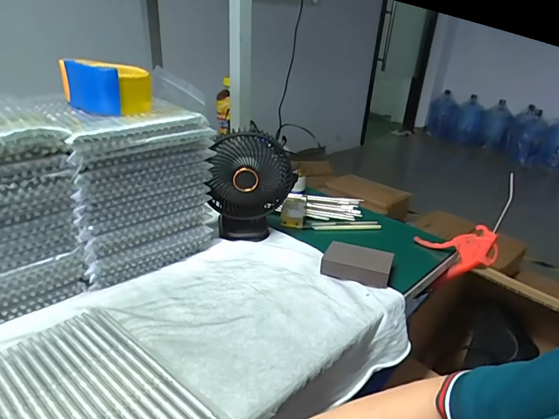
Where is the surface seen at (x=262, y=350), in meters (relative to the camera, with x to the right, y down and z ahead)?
(-0.020, 0.161, 0.455)

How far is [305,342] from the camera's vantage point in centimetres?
46.4

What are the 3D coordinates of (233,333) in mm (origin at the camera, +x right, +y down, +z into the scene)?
(-55, 149, 479)

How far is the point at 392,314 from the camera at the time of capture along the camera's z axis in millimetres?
519

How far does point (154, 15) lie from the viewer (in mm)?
1030

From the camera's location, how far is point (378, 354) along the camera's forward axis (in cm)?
50.4

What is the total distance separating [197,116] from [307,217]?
1.012ft

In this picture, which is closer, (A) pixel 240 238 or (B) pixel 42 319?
(B) pixel 42 319

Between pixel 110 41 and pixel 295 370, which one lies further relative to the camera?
pixel 110 41

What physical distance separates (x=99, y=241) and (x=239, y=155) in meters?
0.246

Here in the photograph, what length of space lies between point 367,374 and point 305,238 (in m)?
0.282

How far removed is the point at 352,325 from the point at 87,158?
1.247 feet

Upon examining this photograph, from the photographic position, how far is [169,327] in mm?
483

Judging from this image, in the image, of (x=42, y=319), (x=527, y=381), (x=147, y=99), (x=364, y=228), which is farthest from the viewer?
(x=364, y=228)

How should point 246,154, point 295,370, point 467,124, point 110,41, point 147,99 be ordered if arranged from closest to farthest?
1. point 295,370
2. point 147,99
3. point 246,154
4. point 110,41
5. point 467,124

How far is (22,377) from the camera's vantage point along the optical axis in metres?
0.396

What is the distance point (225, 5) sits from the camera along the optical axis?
2.702ft

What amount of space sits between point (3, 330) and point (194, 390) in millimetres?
262

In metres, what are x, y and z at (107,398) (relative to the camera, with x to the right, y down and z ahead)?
(-0.161, 0.178, 0.375)

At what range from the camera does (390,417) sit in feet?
1.045

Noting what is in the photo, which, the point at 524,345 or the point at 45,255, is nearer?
the point at 45,255

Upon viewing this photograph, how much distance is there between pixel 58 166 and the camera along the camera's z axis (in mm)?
474

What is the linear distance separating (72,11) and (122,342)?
1.054 metres
